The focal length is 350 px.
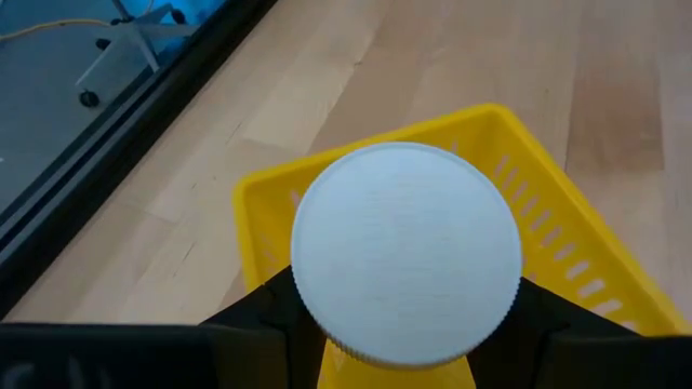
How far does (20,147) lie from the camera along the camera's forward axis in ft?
4.73

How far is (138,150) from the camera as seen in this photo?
0.21 m

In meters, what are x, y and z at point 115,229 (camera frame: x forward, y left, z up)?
(0.189, 0.128, -0.017)

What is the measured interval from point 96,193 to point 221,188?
70 mm

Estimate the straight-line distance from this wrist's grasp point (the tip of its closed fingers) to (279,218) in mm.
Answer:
47

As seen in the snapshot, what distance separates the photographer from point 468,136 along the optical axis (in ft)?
0.47

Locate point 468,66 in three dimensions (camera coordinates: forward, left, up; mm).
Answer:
(240, -83, 91)

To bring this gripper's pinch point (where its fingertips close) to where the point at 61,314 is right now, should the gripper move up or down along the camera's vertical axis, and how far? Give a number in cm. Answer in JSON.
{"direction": "down", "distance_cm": 3.7}

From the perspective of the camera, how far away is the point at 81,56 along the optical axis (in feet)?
5.75

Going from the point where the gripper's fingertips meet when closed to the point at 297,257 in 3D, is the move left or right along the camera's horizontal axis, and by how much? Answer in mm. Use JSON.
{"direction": "left", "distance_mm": 20}

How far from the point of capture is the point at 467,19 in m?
0.27

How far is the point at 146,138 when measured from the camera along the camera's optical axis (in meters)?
0.22

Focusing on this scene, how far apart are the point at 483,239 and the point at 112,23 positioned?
224.2cm

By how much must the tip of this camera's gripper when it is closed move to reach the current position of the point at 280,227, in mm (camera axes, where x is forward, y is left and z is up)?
(28, 37, 8)

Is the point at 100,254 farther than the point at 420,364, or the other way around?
the point at 100,254

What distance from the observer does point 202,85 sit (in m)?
0.25

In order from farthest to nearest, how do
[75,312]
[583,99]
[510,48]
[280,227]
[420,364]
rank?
[510,48]
[583,99]
[75,312]
[280,227]
[420,364]

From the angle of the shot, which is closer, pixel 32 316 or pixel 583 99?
pixel 32 316

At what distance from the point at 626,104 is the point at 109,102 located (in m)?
1.86

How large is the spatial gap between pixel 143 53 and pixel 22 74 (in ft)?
2.01

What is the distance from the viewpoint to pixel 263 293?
0.07 metres

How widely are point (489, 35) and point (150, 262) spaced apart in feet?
0.88

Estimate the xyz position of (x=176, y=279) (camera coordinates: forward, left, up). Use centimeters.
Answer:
(17.2, 8.5, -4.0)

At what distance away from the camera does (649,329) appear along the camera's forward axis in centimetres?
10.6

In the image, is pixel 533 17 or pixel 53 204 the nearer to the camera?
pixel 53 204

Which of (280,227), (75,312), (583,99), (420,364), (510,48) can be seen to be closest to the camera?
(420,364)

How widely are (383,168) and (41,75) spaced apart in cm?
230.1
